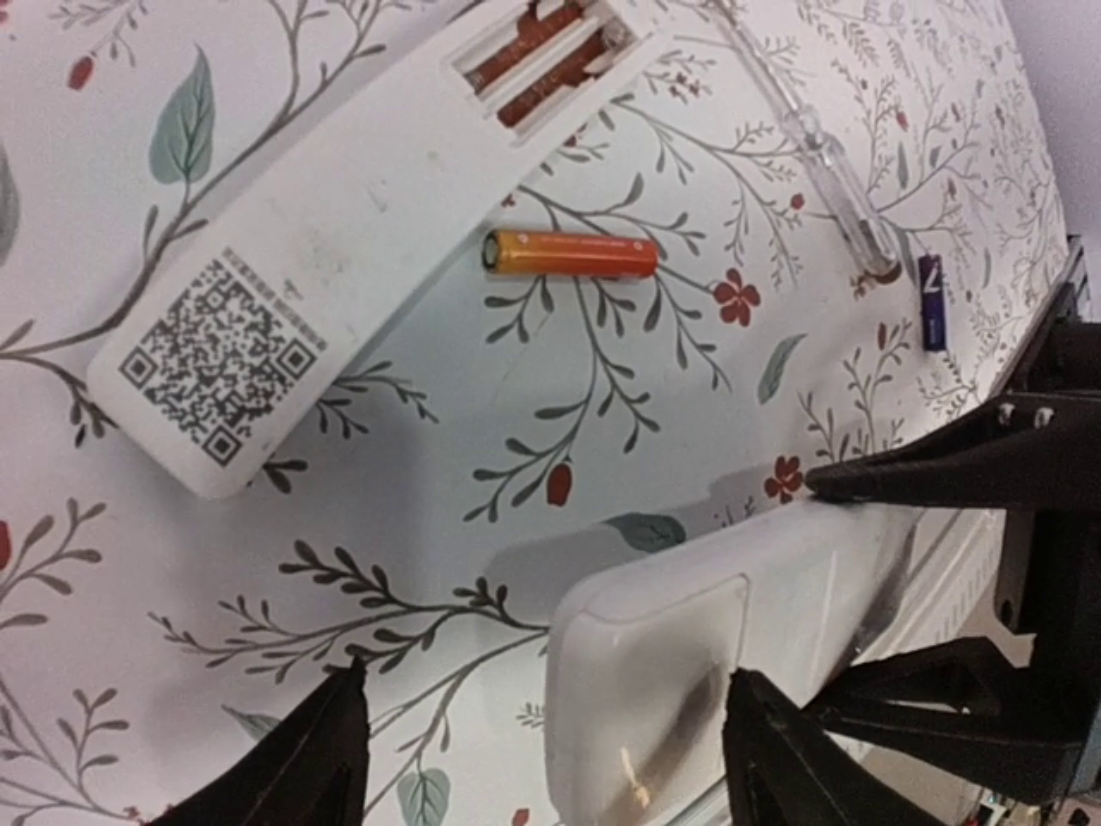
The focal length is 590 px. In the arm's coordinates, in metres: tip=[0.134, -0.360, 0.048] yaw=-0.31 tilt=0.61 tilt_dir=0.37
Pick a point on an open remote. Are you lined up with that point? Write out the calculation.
Open remote: pixel (344, 224)
Where the gripper would land if lowered vertically: (547, 701)
Offset right in the picture ~ -0.027 m
Offset up in the picture ~ 0.083 m
Picture right, in the arm's axes = (cos(yaw), sin(yaw)) = (cos(-0.31), sin(-0.31)) = (0.952, -0.305)
Picture up, in the arm's axes = (-sin(yaw), cos(yaw)) = (0.305, 0.952)
Move = offset right * picture right + offset up * picture up = -0.027 * (0.952, -0.305) + 0.083 * (0.305, 0.952) = (0.000, 0.087) m
Goal = tip + move = (0.134, -0.360) + (0.000, 0.087) = (0.134, -0.273) m
Distance to move = sqrt(0.000**2 + 0.087**2) = 0.087 m
Lined up (within 0.02 m)? 0.087 >= 0.02, so no
